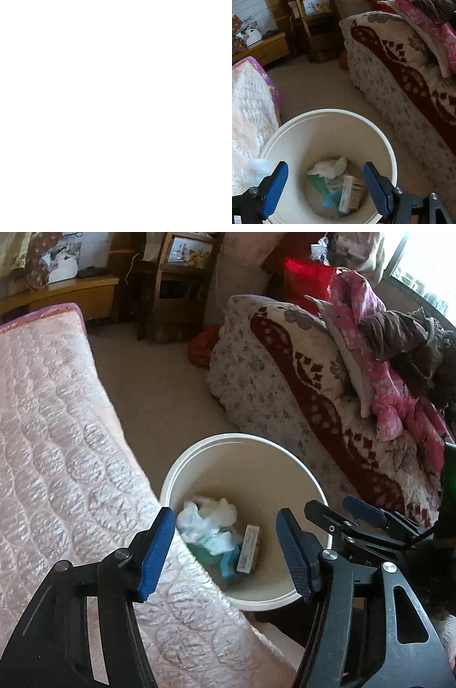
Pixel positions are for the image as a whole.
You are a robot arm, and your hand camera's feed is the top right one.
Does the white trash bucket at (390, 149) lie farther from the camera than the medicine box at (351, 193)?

Nope

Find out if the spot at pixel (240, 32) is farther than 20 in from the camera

Yep

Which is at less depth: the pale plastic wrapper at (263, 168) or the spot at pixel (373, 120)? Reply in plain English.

Between the pale plastic wrapper at (263, 168) and the spot at pixel (373, 120), the one more in the foreground is the pale plastic wrapper at (263, 168).

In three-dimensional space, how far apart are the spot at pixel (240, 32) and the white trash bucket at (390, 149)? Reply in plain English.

Taking depth into account, the spot at pixel (240, 32) and the white trash bucket at (390, 149) are 168.0 cm apart.

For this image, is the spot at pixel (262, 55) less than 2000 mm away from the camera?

Yep

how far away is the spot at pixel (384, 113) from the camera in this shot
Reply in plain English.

Relative to the camera, the spot at pixel (384, 113) sits at a depth of 67.0 cm.

